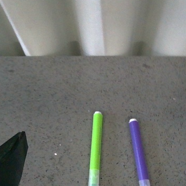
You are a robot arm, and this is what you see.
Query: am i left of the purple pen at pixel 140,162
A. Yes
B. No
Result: A
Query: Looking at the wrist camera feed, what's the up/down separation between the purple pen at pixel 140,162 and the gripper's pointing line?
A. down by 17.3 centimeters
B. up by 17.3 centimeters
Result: A
